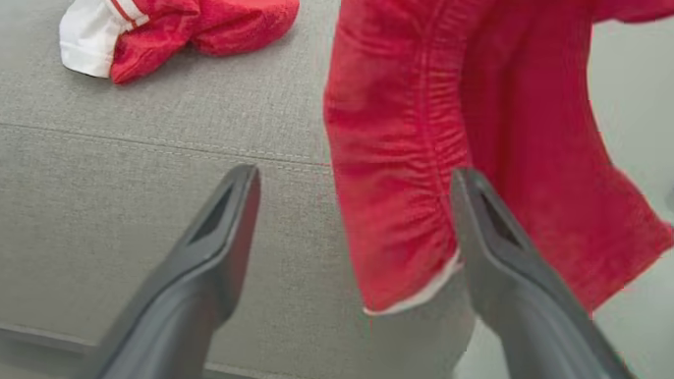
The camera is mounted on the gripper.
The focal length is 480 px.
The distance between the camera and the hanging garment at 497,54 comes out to 0.18 meters.
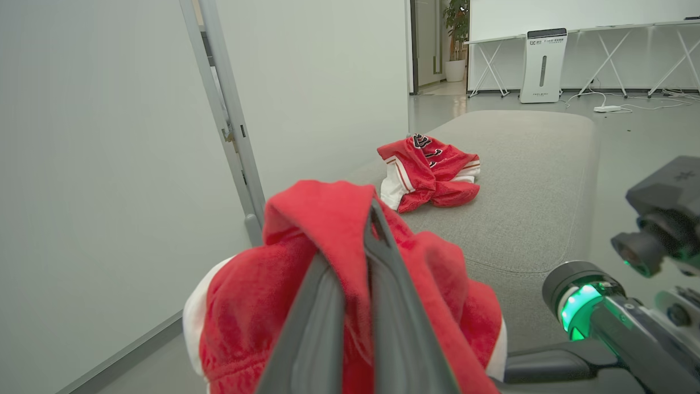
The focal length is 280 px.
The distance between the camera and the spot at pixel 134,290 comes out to 0.63 meters.
